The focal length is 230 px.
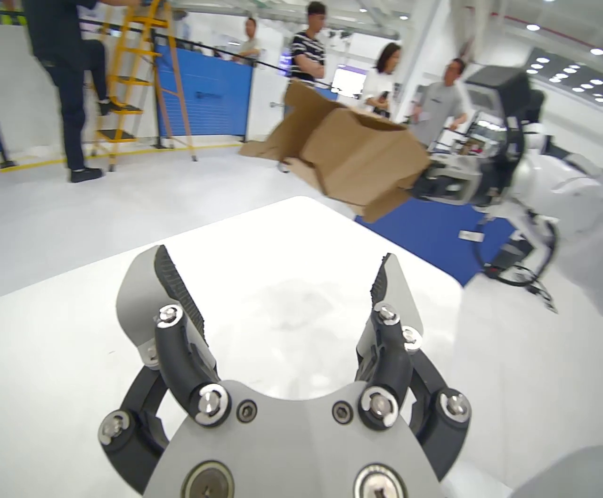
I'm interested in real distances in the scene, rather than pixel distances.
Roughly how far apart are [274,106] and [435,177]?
4213mm

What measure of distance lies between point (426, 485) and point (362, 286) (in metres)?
0.495

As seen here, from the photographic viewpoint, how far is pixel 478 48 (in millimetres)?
4424

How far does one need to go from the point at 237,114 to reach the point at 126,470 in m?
3.895

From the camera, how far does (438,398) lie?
7.0 cm

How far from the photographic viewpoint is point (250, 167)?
9.331 feet

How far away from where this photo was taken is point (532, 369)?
1.325 metres

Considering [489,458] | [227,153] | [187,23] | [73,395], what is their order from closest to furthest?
[73,395], [489,458], [227,153], [187,23]

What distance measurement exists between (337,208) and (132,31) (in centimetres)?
249.1

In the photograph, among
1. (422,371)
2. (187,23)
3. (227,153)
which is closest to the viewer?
(422,371)

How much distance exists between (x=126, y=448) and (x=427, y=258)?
122.1 centimetres

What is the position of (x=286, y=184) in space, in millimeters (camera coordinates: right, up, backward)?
(-79, 828, -2667)

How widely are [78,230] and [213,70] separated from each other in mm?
2509

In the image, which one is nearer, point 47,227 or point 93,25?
point 47,227

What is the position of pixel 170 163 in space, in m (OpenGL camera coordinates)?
(-1.327, 0.989, -2.394)

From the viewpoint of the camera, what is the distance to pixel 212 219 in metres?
1.752

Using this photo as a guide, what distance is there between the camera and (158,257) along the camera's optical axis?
0.299 feet

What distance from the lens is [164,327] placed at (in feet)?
0.235

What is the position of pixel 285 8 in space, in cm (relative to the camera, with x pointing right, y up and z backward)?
(-16.5, 521.7, -443.9)

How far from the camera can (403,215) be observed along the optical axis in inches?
41.33

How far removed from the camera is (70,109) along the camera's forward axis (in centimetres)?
140.7

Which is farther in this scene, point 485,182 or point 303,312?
point 303,312

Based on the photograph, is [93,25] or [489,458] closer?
[489,458]
